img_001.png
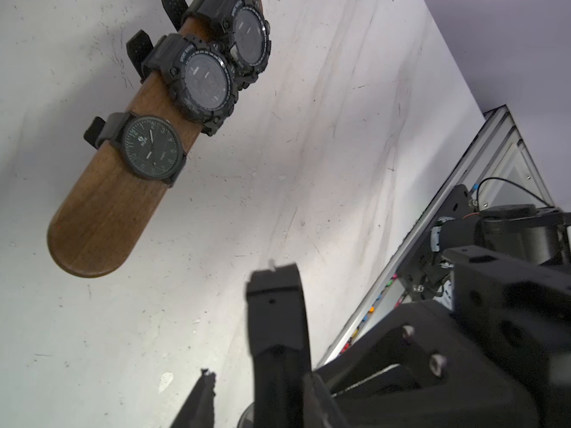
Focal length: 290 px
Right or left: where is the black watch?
left

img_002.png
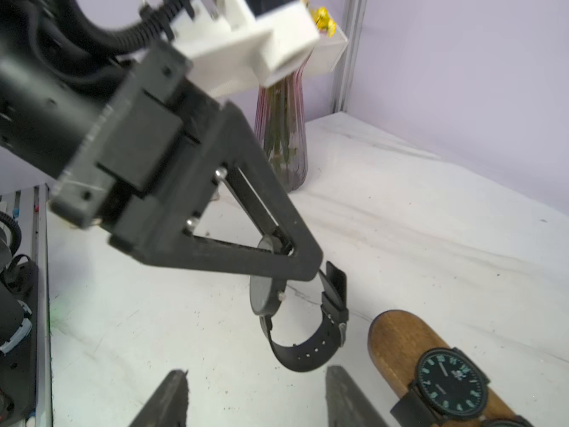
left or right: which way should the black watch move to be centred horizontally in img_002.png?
left

